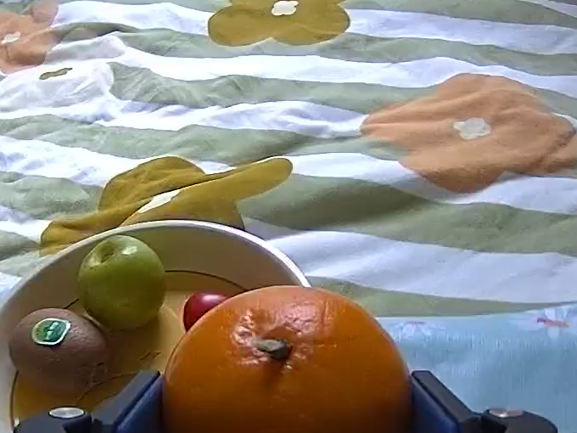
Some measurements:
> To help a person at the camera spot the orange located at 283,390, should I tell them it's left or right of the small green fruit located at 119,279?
right
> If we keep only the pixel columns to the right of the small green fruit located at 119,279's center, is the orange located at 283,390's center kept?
yes
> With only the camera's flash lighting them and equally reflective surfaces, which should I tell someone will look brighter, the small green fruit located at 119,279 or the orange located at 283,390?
the orange
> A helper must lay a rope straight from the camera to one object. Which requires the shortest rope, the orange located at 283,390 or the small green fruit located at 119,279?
the orange
